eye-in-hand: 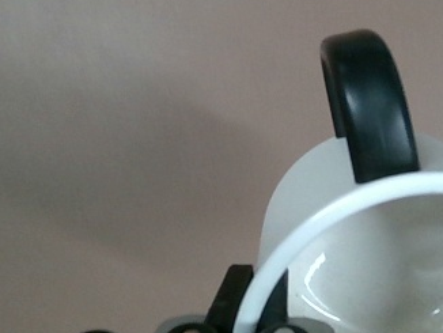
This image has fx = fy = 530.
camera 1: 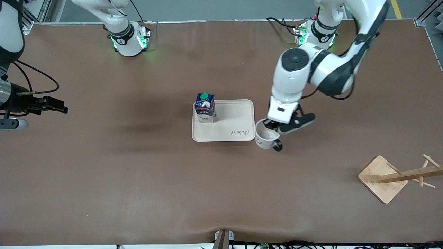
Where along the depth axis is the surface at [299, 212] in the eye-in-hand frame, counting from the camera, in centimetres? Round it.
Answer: Approximately 13 centimetres
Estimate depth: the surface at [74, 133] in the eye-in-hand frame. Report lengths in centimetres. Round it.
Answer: Approximately 40 centimetres
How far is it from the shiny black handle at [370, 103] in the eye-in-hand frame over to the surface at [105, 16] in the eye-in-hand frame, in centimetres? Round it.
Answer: Approximately 32 centimetres
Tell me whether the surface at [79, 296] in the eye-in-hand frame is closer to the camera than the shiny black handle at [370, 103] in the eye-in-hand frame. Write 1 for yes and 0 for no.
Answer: 0
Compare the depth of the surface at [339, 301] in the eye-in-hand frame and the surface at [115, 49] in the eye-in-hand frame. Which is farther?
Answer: The surface at [115, 49] in the eye-in-hand frame
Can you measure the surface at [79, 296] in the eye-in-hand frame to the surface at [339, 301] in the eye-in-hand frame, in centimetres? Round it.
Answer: Approximately 25 centimetres
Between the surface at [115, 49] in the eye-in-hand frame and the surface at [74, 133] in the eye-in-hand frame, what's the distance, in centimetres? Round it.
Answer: Approximately 7 centimetres
